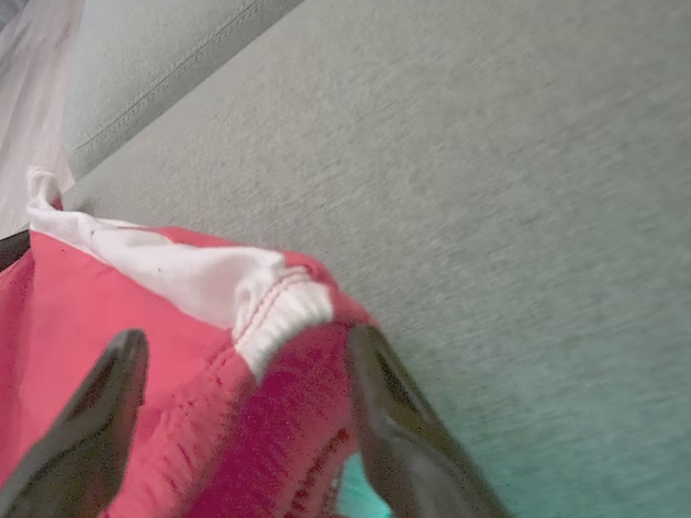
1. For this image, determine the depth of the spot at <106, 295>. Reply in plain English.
The distance from the camera to the spot at <106, 295> is 20.9 cm.
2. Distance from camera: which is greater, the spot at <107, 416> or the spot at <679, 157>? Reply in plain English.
Depth comparison of the spot at <107, 416> and the spot at <679, 157>: the farther is the spot at <679, 157>.
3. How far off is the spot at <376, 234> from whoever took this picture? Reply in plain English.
By my estimate, the spot at <376, 234> is 17.9 cm from the camera.
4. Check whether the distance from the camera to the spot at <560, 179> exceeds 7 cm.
yes
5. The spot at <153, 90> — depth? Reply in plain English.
The camera is separated from the spot at <153, 90> by 48.9 cm.
